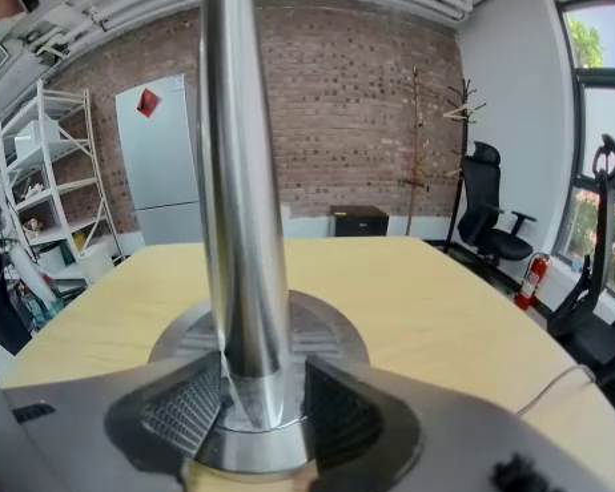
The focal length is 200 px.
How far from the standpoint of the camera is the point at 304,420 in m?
0.081

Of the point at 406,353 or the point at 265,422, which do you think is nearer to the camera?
the point at 265,422

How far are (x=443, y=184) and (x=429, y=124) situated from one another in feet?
2.148

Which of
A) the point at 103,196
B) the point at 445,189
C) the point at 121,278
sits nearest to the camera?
the point at 121,278

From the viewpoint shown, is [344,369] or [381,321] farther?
[381,321]

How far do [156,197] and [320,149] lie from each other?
4.651 ft

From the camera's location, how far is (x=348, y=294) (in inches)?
9.38

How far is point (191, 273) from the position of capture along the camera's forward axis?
0.268 meters

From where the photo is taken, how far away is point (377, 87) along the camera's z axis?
1.603 metres

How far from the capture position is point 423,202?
6.939 feet

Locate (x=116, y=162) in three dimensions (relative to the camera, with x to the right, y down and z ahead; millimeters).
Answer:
(-1891, -904, 1402)

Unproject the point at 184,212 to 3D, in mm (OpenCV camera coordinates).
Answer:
(-834, -246, 1201)

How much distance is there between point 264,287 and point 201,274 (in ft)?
0.757

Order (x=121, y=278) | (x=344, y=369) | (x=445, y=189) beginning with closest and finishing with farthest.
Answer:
1. (x=344, y=369)
2. (x=121, y=278)
3. (x=445, y=189)

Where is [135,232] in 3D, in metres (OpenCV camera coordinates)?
(-1.883, -0.183, 1.711)

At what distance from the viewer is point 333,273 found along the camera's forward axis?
283mm

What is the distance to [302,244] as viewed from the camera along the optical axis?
37.1cm

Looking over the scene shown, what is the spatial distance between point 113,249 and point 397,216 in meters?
3.247

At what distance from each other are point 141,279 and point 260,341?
0.271 m

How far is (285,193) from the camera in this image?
1860 millimetres

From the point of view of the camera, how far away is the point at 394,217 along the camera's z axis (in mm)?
2125

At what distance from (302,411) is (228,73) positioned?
0.520ft
